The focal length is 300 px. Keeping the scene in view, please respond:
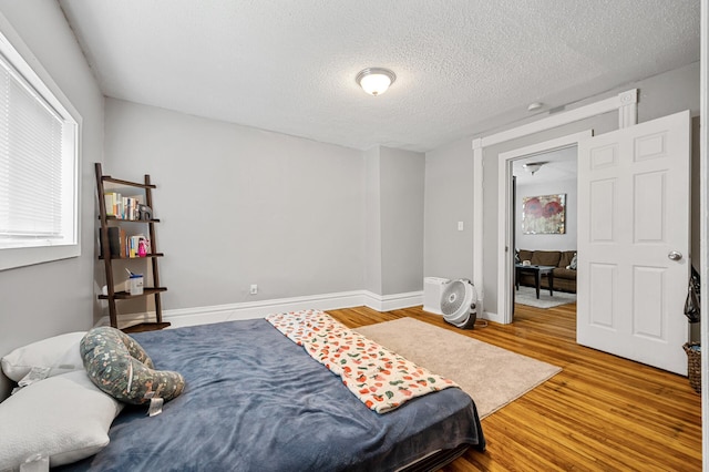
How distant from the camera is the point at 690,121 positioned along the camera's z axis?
2322 millimetres

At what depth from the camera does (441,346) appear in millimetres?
2949

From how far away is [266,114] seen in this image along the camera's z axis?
339cm

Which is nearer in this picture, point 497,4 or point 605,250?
point 497,4

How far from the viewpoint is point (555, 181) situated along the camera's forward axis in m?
7.33

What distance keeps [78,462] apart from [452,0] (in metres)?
2.66

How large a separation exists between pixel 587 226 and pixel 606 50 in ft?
4.96

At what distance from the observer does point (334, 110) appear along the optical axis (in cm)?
328

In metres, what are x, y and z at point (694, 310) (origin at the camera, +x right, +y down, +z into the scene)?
(2.46, 0.54, 2.17)

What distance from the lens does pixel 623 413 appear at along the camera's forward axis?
182 centimetres

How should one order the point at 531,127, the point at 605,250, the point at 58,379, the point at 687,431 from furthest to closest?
the point at 531,127, the point at 605,250, the point at 687,431, the point at 58,379

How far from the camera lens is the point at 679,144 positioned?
7.66ft

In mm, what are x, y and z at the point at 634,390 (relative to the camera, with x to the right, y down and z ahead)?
(1950, 1077, 2094)

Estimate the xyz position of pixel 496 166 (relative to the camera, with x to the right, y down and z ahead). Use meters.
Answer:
(1.80, -0.88, 3.81)

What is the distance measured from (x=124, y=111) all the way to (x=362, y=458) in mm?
3768

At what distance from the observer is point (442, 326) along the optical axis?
3656 millimetres

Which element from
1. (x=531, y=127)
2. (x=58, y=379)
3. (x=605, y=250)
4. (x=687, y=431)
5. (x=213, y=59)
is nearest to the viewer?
(x=58, y=379)

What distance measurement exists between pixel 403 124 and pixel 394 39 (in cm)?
158

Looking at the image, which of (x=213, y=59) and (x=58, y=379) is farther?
(x=213, y=59)

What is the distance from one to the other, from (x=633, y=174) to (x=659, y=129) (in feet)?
1.24

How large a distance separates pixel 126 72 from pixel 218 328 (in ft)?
7.58

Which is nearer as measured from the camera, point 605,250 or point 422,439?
point 422,439

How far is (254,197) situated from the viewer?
3809 mm
